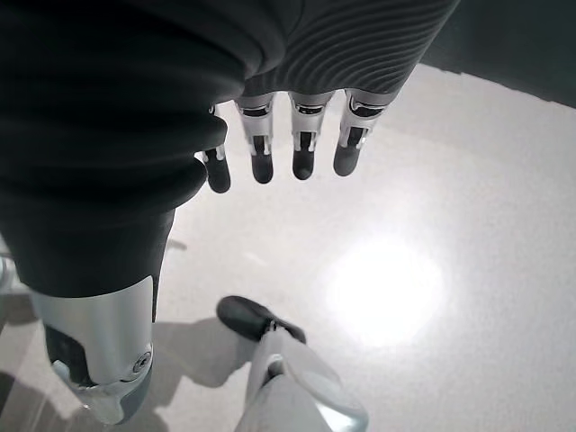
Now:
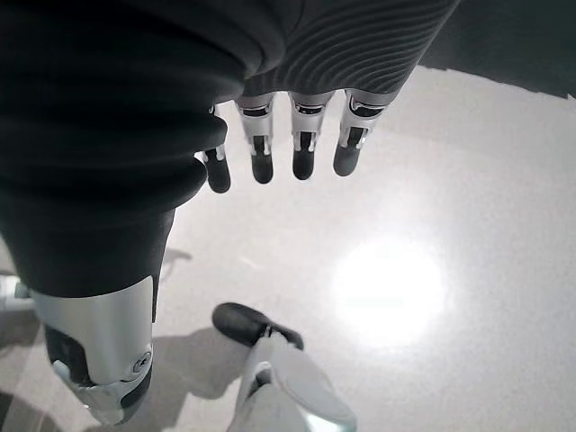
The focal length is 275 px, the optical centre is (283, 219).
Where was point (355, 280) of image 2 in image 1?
[359, 279]
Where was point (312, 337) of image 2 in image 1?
[315, 334]
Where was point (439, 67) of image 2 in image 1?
[454, 70]
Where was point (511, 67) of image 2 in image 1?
[525, 73]
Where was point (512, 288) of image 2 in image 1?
[514, 294]
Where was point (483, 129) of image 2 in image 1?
[494, 134]
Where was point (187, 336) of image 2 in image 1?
[191, 325]
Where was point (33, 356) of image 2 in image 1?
[36, 341]
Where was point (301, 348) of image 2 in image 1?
[305, 344]
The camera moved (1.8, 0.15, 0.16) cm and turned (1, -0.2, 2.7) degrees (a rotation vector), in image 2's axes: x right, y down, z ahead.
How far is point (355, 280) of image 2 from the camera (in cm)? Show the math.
Match in image 1: (359, 279)
Lens distortion: small
Corrected for the turn = (359, 279) rotated by (-1, 0.2, -2.7) degrees = (363, 280)
Shift in x = 363 - 355 = 8 px, too small to triangulate
Estimated depth ≈ 55.1 cm
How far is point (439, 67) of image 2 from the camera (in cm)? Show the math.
Match in image 1: (454, 70)
Lens distortion: small
Corrected for the turn = (454, 70) rotated by (-1, 0.2, -2.7) degrees = (447, 68)
Shift in x = 447 - 439 = 8 px, too small to triangulate
Estimated depth ≈ 64.1 cm
